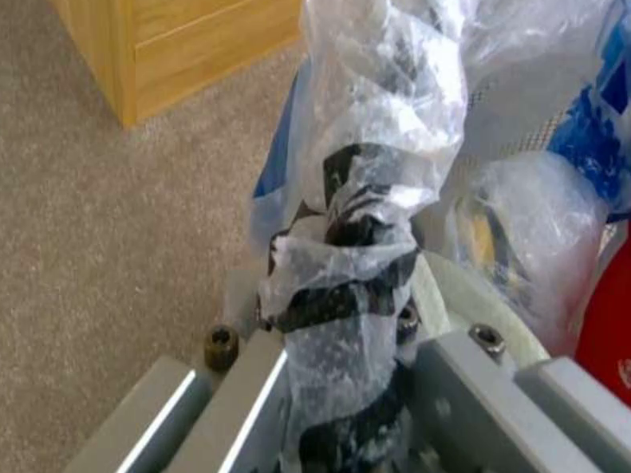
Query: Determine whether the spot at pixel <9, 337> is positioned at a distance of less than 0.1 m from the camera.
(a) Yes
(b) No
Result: (b) No
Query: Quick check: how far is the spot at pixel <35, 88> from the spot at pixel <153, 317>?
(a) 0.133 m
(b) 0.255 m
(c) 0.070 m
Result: (b) 0.255 m
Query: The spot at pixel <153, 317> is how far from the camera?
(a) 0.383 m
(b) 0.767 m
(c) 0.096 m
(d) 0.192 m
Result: (a) 0.383 m
